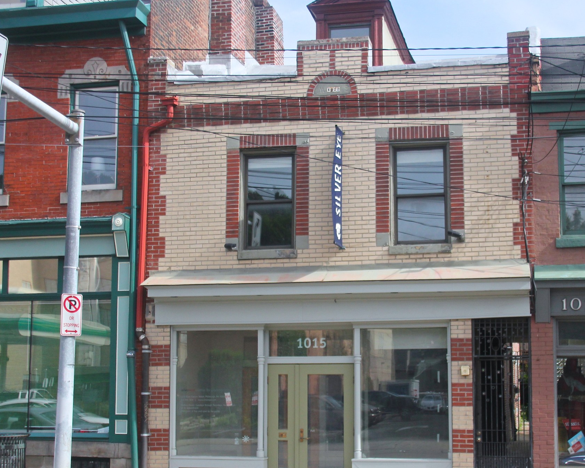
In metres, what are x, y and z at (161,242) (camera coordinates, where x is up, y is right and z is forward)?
(-0.16, -2.33, 13.08)

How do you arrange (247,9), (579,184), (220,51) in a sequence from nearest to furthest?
(579,184) < (220,51) < (247,9)

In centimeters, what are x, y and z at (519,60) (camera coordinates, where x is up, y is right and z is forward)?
(285, 372, 1197)

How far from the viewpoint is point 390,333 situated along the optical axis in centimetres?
1208

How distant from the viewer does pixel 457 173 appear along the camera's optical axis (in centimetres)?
1202

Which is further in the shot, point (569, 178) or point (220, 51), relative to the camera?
point (220, 51)

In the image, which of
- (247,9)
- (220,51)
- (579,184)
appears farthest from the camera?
(247,9)

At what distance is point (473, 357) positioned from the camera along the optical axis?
37.8ft

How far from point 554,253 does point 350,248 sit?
3.27 meters

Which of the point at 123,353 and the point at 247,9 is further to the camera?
the point at 247,9

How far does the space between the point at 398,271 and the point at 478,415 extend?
8.55ft

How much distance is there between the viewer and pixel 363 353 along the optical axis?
39.9 feet

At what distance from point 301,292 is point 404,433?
2845 mm

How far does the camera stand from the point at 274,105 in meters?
12.9

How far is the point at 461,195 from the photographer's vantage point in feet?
39.3

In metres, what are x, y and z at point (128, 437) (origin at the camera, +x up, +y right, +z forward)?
(-3.48, -2.81, 12.57)

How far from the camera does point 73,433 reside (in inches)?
512

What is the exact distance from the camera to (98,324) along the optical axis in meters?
13.2

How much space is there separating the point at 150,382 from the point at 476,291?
18.9 feet

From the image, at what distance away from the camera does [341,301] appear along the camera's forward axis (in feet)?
39.6

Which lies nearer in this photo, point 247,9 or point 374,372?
point 374,372

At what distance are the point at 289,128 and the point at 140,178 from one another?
283 cm

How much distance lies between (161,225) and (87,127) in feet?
8.17
